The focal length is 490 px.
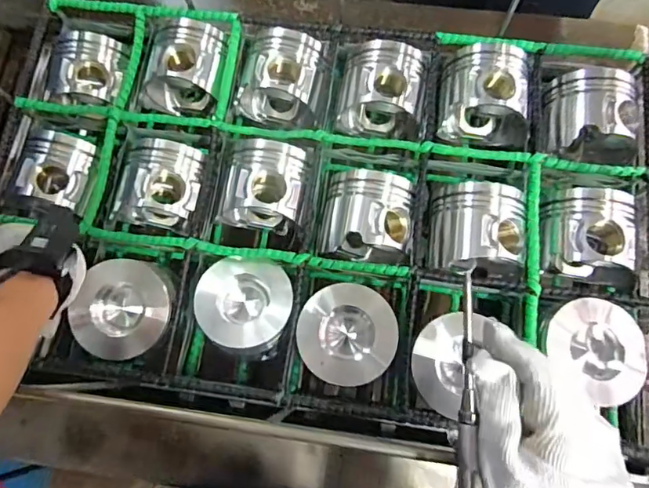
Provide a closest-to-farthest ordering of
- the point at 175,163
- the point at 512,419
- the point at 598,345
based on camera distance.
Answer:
the point at 512,419, the point at 598,345, the point at 175,163

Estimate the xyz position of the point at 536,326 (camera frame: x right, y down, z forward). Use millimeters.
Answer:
(230, 89, 532)

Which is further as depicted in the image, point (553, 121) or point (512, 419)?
point (553, 121)

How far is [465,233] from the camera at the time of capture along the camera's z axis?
0.566 m

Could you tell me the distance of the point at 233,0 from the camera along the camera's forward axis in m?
0.742

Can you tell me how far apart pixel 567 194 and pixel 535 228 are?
0.065 metres

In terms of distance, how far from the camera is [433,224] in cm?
58.6

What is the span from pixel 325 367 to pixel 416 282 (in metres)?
0.136

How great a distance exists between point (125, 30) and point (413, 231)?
509 millimetres

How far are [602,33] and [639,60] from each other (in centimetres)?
10.9

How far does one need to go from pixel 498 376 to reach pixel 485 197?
11.58 inches

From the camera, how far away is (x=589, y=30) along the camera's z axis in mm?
698

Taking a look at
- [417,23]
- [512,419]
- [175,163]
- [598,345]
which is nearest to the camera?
[512,419]

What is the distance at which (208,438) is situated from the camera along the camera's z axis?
578 mm

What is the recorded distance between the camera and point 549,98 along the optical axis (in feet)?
2.025

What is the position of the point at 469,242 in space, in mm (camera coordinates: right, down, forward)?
(167, -3, 561)

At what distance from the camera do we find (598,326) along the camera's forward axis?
1.725ft

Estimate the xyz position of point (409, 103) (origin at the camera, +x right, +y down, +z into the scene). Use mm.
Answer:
(106, -176, 606)

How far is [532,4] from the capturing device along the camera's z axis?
2.614 ft

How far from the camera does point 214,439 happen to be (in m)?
0.577

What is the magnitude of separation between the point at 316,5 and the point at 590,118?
0.406 metres

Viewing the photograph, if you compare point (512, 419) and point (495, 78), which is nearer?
point (512, 419)

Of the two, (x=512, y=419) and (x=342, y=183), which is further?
(x=342, y=183)
